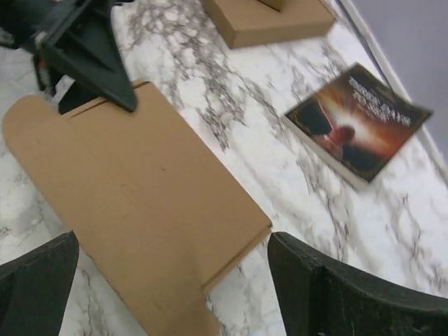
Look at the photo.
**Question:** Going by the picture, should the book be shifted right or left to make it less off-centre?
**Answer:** left

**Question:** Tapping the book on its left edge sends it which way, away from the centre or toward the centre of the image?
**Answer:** away from the centre

